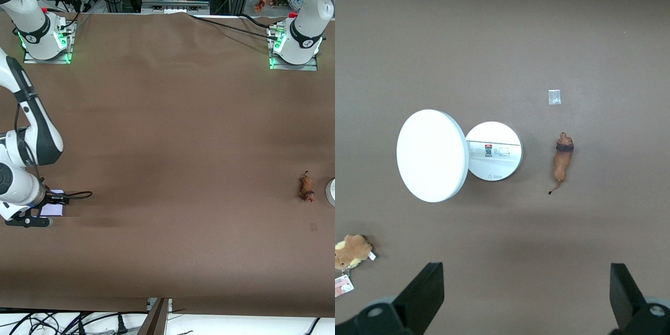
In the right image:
Is the gripper currently to the right of the white stand at <493, 151>, so that it must move left? (yes/no)
Answer: Yes
Approach-axis distance from fingertips to the white stand at <493, 151>, please.
Answer: 0.408m
To line the tool tip up with the white stand at <493, 151>, do you move up or down in the image?
Answer: Up
